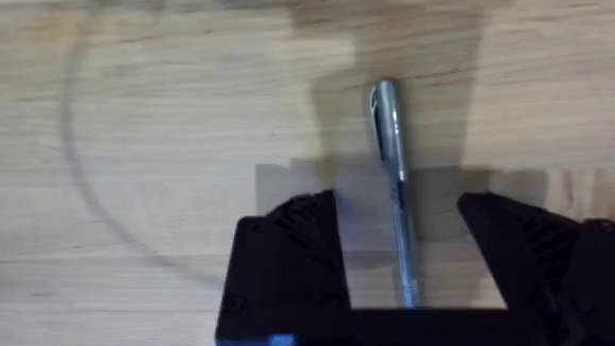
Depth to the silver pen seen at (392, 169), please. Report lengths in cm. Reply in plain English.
Maybe 19.4 cm.
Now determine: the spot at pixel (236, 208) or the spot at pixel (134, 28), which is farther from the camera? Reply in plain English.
The spot at pixel (236, 208) is farther.
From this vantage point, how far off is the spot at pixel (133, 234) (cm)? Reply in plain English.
Maybe 22.0 cm.
